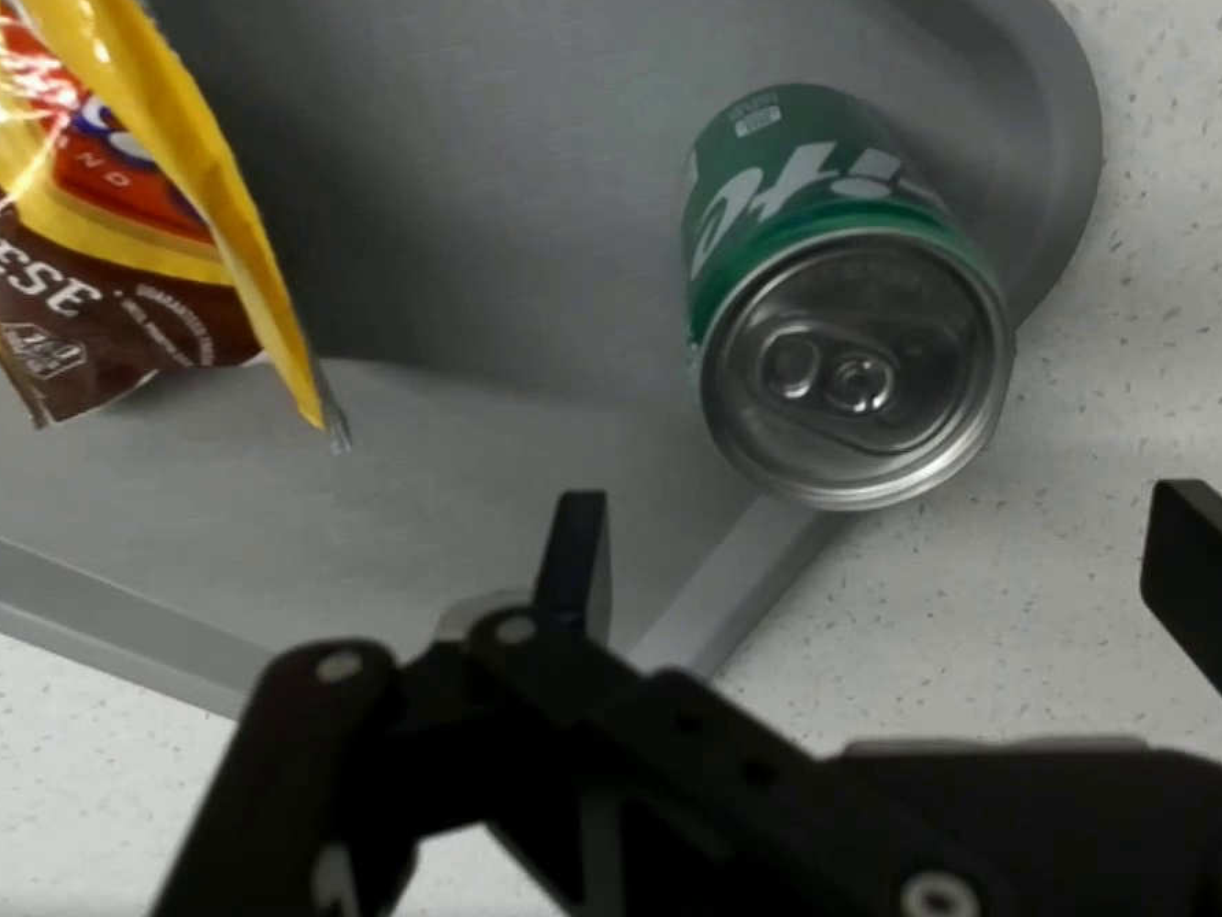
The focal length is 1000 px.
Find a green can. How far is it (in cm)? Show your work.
Location: (848, 322)
Endpoints: (690, 337), (981, 251)
Apparent size = √((981 - 690)² + (337 - 251)²) = 303 px
True size ≈ 5.0 cm
Distance from the camera = focal length × true size / apparent size = 1000 × 5.0 / 303 = 16.5 cm
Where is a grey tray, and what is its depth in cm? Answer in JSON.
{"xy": [465, 78], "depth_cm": 24.3}
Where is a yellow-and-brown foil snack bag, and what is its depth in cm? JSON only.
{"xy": [26, 106], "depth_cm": 20.5}
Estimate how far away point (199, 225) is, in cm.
22.4
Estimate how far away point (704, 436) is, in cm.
29.6
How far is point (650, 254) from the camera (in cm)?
26.7
